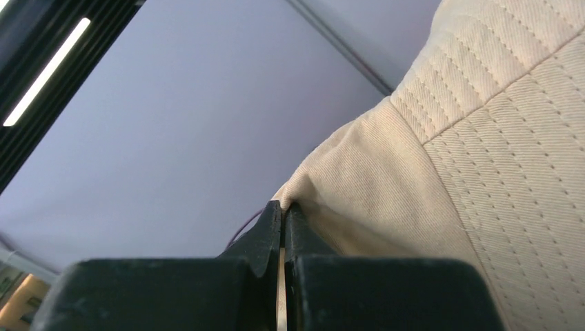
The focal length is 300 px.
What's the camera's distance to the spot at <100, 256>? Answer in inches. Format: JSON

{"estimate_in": 33.8}

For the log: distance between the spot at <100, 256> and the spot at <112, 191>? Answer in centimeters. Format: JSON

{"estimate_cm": 20.2}

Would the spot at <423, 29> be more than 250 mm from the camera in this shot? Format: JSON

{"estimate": true}

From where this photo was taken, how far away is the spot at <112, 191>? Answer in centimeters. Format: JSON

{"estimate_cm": 82.5}

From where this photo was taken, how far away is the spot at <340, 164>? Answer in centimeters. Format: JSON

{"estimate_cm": 14.2}

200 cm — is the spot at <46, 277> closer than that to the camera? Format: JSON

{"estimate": true}

